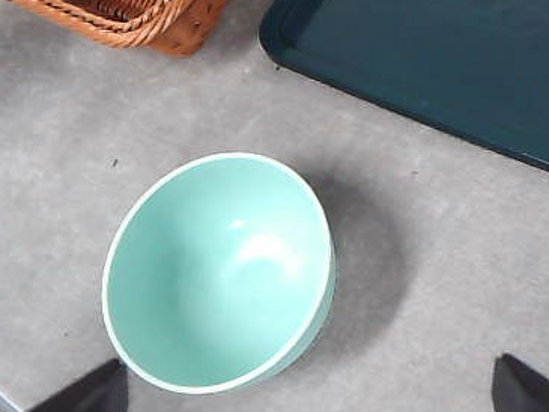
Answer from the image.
jaws-to-basket near (166, 11) translation: 82 mm left, 41 mm up, 299 mm forward
the bowl near (218, 281) separation from fingertips: 251 mm
